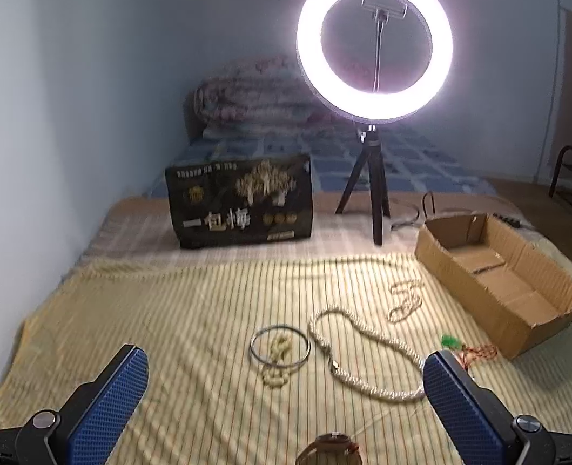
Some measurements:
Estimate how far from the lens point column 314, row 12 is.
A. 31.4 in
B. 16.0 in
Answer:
B
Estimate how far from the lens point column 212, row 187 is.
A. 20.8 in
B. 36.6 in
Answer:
A
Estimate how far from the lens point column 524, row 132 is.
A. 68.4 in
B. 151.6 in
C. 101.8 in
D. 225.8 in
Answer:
A
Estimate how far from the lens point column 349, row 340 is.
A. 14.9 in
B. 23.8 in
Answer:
A
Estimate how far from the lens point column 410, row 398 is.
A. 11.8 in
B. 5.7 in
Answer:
A
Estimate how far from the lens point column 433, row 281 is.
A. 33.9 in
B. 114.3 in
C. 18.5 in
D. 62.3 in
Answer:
C
